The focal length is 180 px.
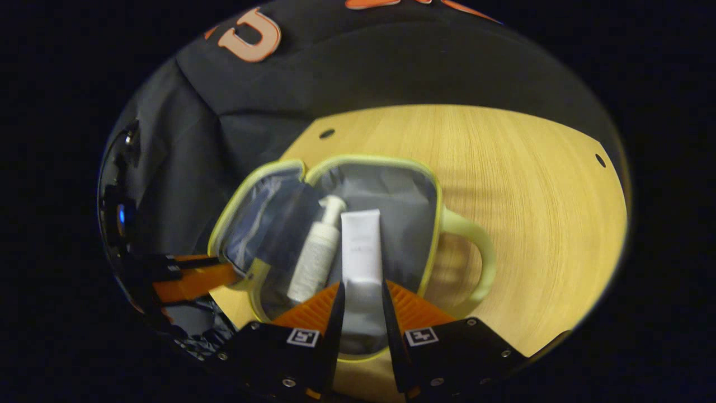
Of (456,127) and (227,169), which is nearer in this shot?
(456,127)

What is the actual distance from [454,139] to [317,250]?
12.50 inches

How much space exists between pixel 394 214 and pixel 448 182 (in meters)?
0.10

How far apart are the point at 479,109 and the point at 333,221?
441 millimetres

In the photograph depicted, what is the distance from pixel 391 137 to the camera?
0.34m

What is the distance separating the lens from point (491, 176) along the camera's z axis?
0.22 m

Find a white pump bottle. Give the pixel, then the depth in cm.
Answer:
(316, 257), 20.7 cm

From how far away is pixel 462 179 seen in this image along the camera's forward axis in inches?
9.33

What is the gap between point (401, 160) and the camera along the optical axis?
8.22 inches

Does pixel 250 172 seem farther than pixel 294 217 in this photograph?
Yes

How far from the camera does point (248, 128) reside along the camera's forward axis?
496mm

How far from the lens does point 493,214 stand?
192mm

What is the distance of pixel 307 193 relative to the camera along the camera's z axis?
24.7 cm

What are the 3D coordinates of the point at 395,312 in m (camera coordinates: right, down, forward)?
(0.022, 0.077, 0.096)

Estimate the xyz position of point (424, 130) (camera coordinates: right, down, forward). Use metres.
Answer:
(0.130, -0.178, 0.322)

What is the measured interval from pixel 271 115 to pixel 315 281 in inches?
23.60

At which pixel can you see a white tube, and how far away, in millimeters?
[361, 246], 194 millimeters

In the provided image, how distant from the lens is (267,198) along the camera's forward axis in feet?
1.04

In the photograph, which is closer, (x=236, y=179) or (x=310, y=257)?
(x=310, y=257)
